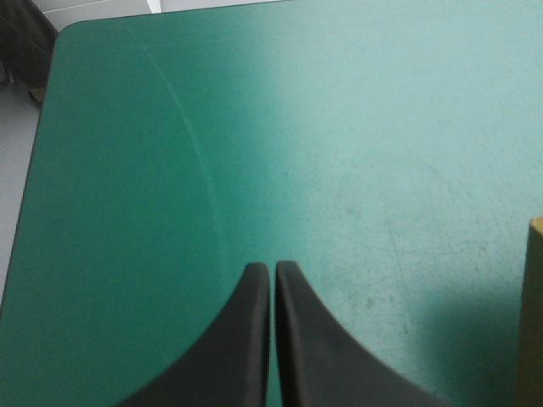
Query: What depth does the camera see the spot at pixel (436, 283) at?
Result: 36.0 cm
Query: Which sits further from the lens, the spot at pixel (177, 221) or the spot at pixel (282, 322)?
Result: The spot at pixel (177, 221)
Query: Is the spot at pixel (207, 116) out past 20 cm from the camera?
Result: Yes
